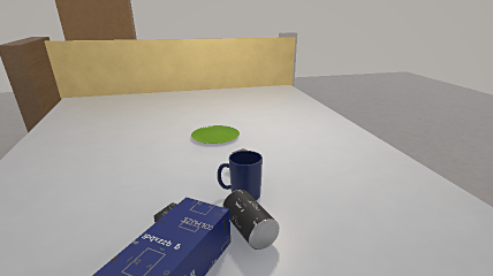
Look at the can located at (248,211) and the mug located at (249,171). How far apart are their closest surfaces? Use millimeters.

30 mm

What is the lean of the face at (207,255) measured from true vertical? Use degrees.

0°

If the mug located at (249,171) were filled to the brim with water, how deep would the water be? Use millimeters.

93 mm

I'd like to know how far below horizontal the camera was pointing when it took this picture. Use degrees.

23°

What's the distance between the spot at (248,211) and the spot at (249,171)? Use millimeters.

117 mm

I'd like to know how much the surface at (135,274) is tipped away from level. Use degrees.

0°

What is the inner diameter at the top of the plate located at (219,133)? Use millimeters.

159 mm

